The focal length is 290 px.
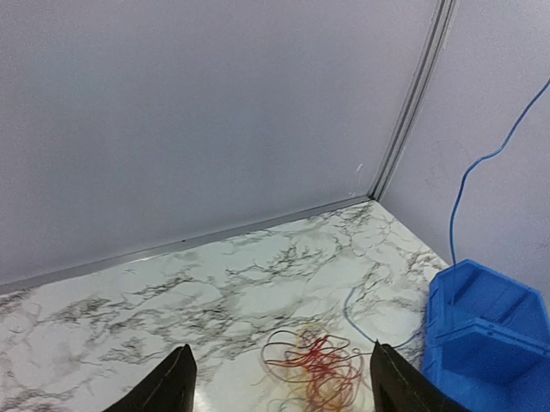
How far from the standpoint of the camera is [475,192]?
1.863 ft

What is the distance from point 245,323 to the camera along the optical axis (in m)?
0.411

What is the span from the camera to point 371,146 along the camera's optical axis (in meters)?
0.681

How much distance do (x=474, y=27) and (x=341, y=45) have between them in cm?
34.7

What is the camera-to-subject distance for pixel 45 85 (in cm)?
24.9

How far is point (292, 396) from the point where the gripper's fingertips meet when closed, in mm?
305

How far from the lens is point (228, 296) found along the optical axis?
442mm

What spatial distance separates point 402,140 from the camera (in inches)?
27.46

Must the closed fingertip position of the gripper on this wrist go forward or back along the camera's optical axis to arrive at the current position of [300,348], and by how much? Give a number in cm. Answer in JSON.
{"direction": "forward", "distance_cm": 29.9}

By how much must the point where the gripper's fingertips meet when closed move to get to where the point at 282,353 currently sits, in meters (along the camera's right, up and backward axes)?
(0.002, -0.148, -0.289)

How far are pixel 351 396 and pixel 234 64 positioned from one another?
1.642ft

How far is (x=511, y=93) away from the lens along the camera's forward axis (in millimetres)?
440

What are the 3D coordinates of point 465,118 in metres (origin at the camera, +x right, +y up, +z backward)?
(0.424, 0.214, -0.550)

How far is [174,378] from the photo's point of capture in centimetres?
7.4

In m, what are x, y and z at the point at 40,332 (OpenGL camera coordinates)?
(-0.353, -0.178, -0.301)

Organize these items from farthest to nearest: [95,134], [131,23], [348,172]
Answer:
[348,172], [95,134], [131,23]

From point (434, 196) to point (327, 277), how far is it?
0.376 meters

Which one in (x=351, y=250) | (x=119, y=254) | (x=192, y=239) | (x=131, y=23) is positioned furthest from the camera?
(x=351, y=250)

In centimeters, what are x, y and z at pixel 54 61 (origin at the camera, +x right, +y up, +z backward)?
(-26.8, 17.9, -24.0)

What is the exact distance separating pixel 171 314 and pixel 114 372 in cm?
12.5

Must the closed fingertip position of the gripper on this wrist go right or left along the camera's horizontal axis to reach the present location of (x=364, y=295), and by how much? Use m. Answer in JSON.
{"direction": "right", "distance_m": 0.151}

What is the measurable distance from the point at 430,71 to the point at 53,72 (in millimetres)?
741

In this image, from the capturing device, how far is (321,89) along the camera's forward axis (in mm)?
493

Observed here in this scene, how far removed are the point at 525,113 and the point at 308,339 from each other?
60.9cm

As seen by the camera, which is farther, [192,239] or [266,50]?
[192,239]

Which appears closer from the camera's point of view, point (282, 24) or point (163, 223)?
point (282, 24)
